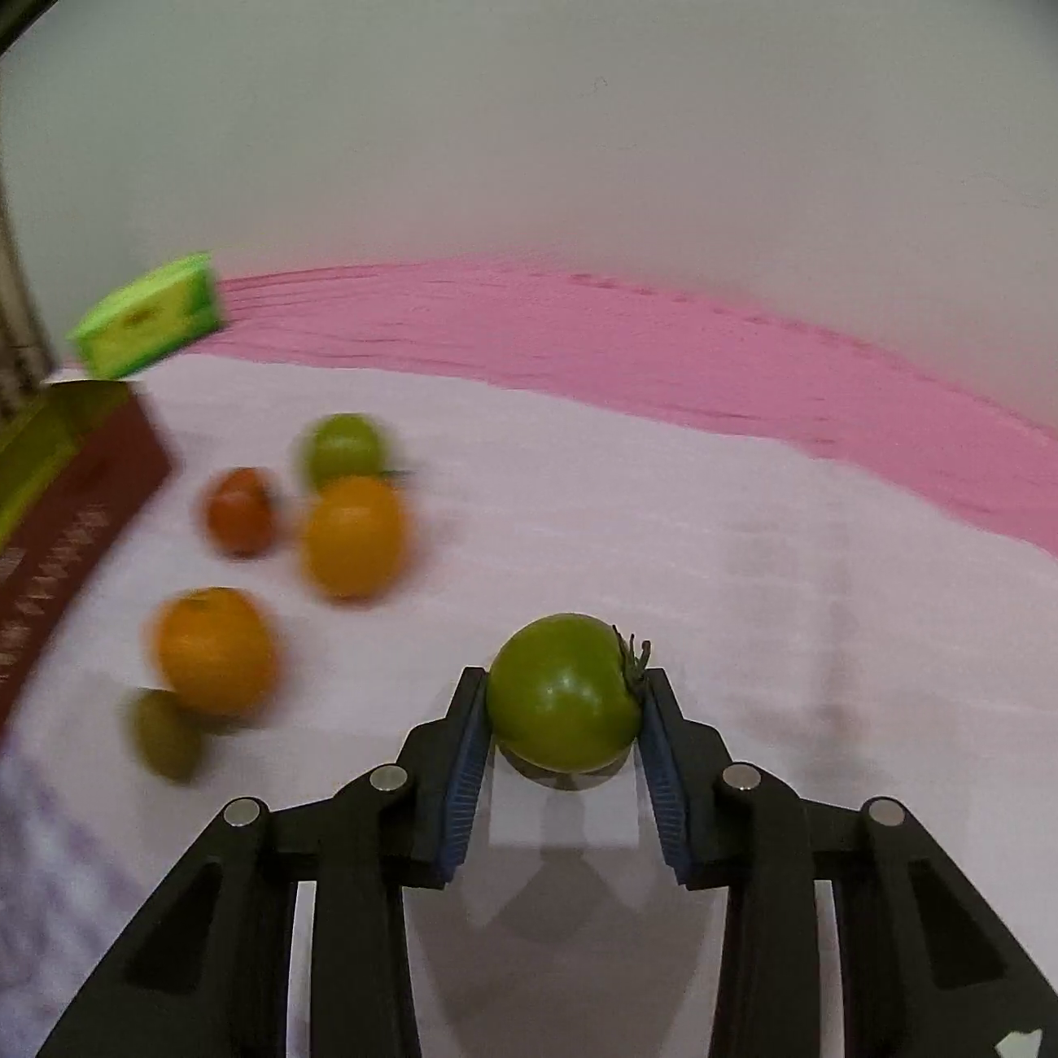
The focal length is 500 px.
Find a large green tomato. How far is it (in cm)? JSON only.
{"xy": [563, 681], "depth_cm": 9.3}
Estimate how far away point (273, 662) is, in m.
0.116
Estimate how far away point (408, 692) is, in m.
0.132
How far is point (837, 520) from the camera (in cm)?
17.6
